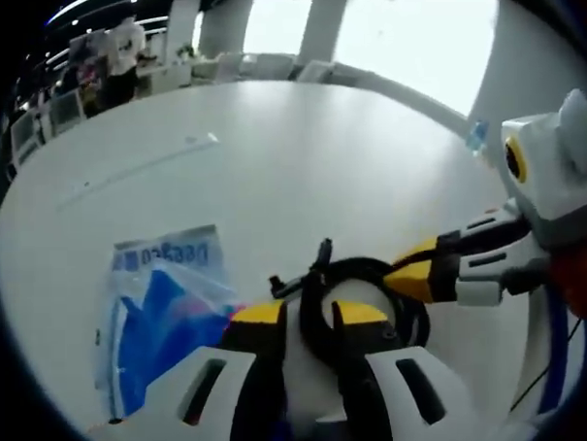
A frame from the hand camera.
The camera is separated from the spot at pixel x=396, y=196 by 27.0 cm.
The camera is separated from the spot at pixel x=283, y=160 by 28.6 cm.
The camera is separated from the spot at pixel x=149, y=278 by 9.0 cm.
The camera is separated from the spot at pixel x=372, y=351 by 6.0 cm.
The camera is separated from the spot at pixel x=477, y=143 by 80.7 cm.
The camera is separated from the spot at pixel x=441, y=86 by 128.6 cm.
